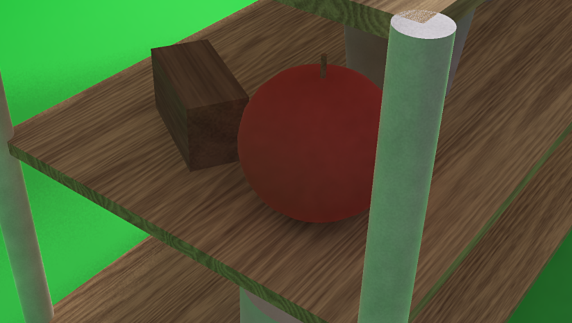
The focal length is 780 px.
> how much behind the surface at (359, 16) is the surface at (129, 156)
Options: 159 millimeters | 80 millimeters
159 millimeters
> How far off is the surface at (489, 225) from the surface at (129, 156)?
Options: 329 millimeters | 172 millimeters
172 millimeters
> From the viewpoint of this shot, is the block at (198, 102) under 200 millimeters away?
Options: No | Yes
No
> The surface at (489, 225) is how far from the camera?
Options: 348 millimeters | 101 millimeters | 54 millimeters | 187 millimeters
348 millimeters
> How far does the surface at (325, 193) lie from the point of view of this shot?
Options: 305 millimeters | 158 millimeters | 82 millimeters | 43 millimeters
305 millimeters
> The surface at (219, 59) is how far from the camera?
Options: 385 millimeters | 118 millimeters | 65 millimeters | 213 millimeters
385 millimeters
